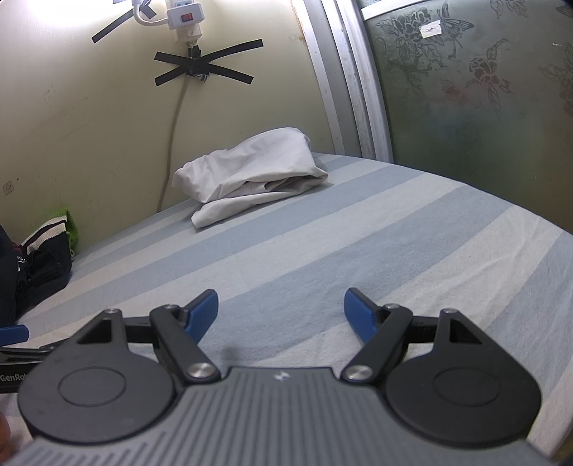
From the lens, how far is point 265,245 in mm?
313

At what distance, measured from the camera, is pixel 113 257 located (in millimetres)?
405

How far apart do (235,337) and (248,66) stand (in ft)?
2.174

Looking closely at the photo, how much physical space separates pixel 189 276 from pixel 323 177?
29.6 centimetres

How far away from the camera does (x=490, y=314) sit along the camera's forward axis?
14.6 centimetres

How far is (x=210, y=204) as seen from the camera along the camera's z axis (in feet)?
1.415

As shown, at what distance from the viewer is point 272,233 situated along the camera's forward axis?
33.7 centimetres

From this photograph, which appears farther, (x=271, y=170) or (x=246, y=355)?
(x=271, y=170)

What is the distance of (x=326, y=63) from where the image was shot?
619 millimetres

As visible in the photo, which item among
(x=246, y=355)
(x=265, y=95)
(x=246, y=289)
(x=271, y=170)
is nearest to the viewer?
(x=246, y=355)

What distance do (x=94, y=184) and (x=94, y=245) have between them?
0.146m

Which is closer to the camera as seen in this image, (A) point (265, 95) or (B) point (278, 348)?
(B) point (278, 348)

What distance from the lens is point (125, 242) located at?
1.501 feet

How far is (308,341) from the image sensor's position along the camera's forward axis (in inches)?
6.89

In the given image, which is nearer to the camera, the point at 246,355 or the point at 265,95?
the point at 246,355

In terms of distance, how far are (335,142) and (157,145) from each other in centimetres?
48.5

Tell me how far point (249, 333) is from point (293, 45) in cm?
75.1

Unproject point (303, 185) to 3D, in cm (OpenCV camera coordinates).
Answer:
(2.3, -10.2, 46.3)

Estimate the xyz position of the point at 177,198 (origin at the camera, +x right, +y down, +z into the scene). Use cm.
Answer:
(-28.5, -11.4, 62.1)

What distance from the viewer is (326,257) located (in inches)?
10.32

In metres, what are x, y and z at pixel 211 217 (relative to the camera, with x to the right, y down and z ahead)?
(-0.131, -0.044, 0.425)

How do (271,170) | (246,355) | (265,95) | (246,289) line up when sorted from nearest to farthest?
1. (246,355)
2. (246,289)
3. (271,170)
4. (265,95)

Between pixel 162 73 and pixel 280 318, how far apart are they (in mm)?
616
